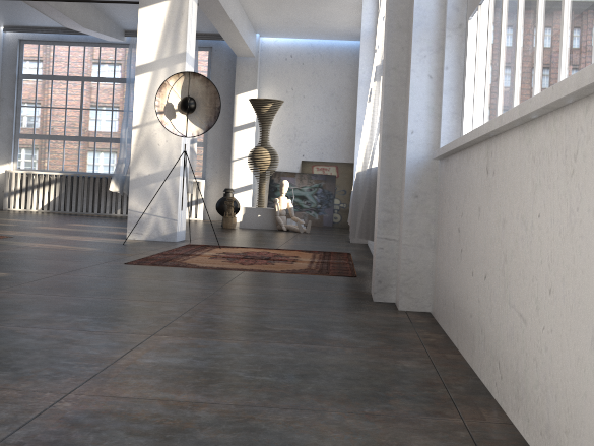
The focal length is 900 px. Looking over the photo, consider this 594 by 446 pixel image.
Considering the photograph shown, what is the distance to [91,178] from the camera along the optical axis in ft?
62.8

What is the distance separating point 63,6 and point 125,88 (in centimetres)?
448

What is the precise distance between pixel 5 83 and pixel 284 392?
18.3 meters

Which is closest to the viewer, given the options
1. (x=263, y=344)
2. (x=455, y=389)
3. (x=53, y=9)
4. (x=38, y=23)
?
(x=455, y=389)

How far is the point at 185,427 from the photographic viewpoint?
2255 millimetres

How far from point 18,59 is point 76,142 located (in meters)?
2.25

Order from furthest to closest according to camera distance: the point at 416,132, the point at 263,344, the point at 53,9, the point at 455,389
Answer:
the point at 53,9 → the point at 416,132 → the point at 263,344 → the point at 455,389

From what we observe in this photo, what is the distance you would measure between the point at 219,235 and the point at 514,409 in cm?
1034

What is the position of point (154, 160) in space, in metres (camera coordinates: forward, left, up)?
(10.41, 1.65, 0.73)

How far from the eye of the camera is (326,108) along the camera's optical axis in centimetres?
1918

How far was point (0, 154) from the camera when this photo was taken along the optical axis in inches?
772

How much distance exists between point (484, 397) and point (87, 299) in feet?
8.31

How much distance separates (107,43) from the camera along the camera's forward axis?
19369 mm

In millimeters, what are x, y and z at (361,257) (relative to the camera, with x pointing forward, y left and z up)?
(9328, -671, -355)

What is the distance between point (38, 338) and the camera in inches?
135

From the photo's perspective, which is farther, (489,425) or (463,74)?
(463,74)

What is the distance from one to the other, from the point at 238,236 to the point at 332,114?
7.16 metres

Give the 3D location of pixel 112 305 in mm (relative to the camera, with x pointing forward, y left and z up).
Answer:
(4501, 924, -410)

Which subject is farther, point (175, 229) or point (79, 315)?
point (175, 229)

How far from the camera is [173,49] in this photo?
10.4 m

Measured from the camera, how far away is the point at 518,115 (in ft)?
7.84

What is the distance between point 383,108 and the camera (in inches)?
207

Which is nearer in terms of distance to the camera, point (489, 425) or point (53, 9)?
point (489, 425)
